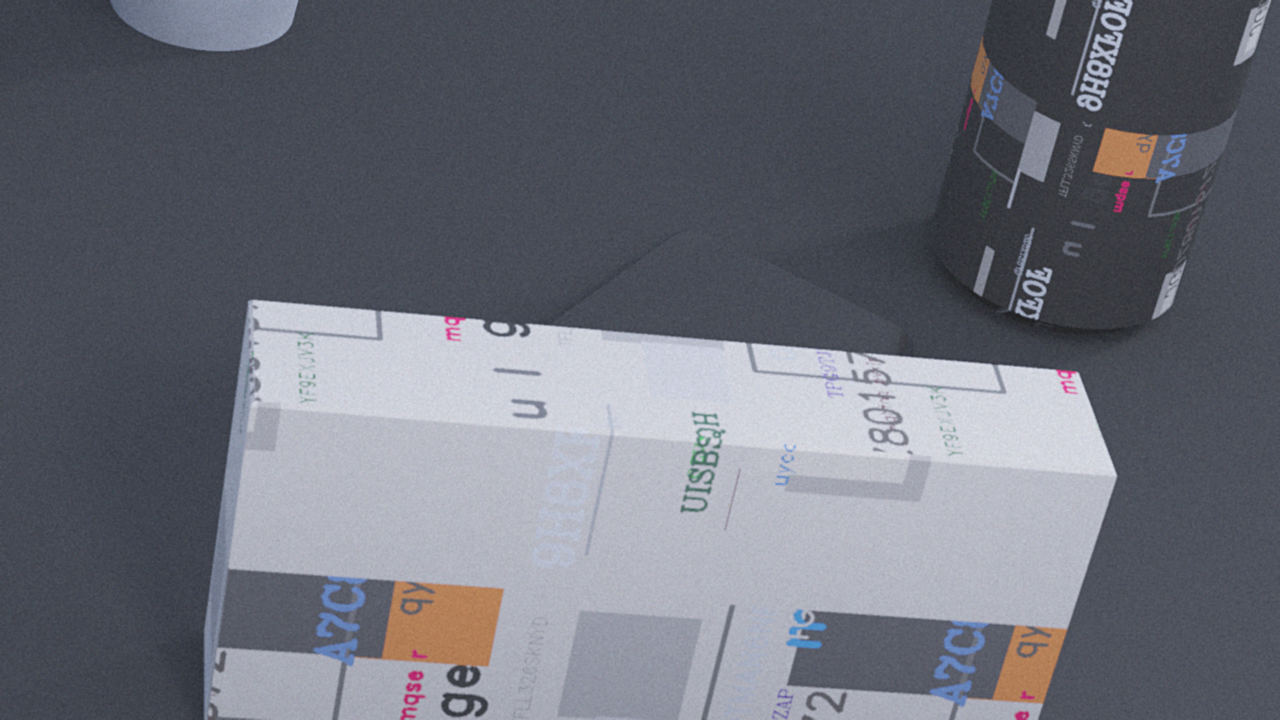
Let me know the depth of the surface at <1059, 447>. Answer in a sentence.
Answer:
Looking through the camera, the surface at <1059, 447> is about 68.6 cm away.
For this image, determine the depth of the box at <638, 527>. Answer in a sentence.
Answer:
Relative to the camera, the box at <638, 527> sits at a depth of 67.7 cm.
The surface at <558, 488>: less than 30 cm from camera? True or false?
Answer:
false
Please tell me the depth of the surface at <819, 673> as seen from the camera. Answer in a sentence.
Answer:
The surface at <819, 673> appears at a camera distance of 70.5 cm.
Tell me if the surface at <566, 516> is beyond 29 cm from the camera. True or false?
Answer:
true
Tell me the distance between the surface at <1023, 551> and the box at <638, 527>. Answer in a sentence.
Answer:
A straight line from the surface at <1023, 551> to the box at <638, 527> would be 8.3 cm long.
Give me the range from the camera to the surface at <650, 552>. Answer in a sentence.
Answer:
The distance between the lens and the surface at <650, 552> is 68.1 cm.
